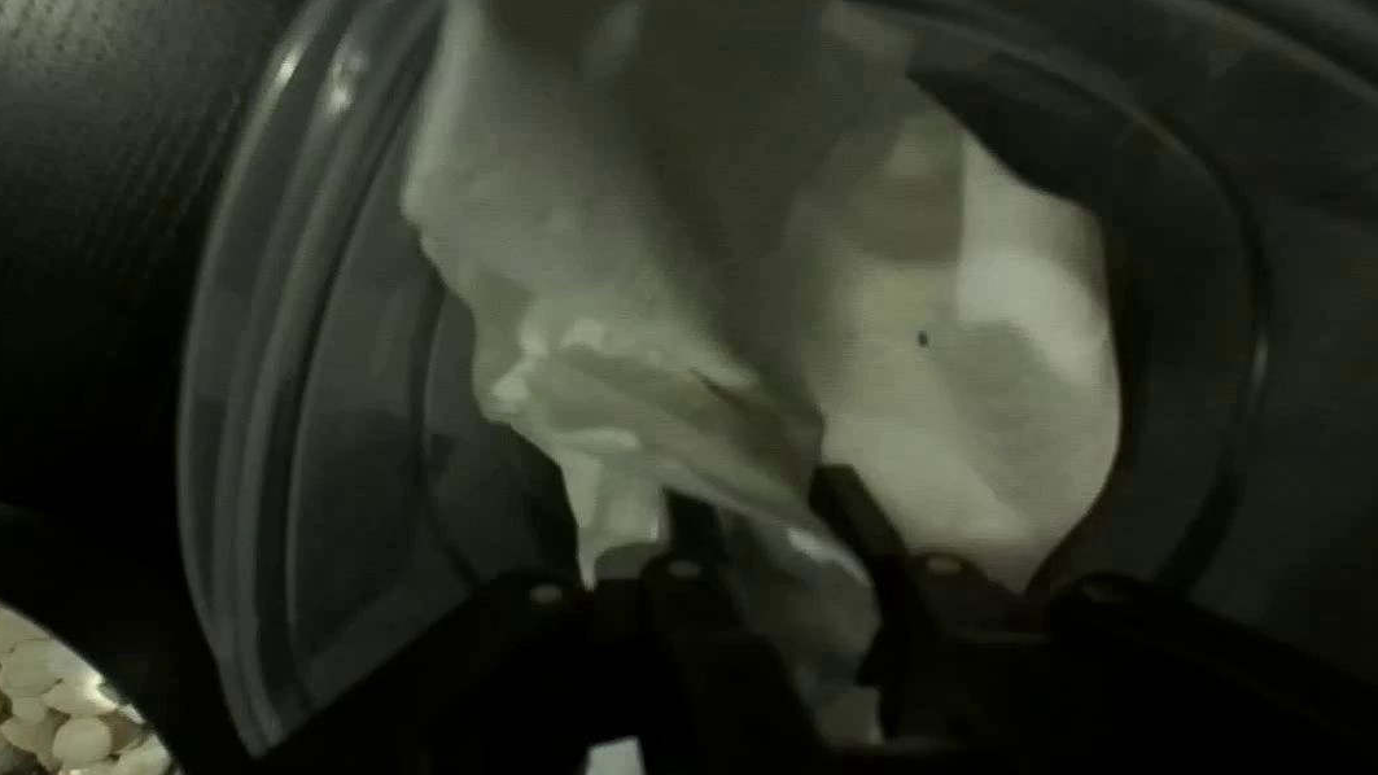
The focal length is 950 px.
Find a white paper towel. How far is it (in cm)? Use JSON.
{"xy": [585, 214], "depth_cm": 14.6}
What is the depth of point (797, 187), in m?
0.161
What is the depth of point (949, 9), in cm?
16.3
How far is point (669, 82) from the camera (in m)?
0.147
